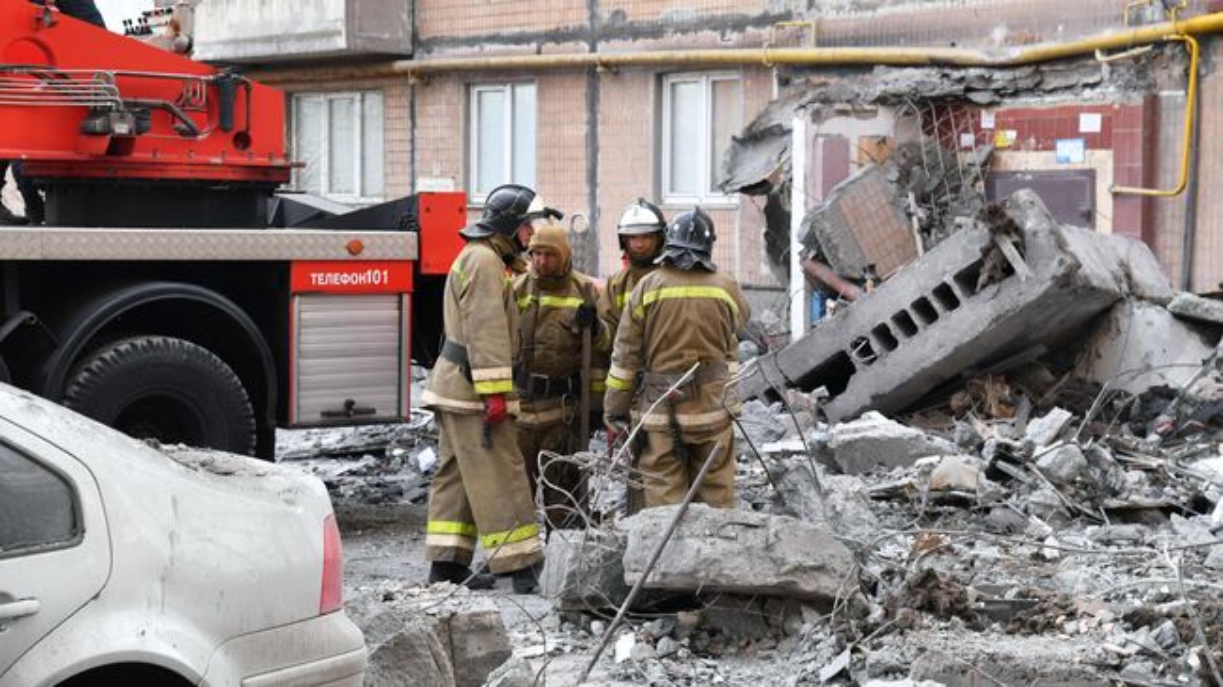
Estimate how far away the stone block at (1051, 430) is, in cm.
2218.7
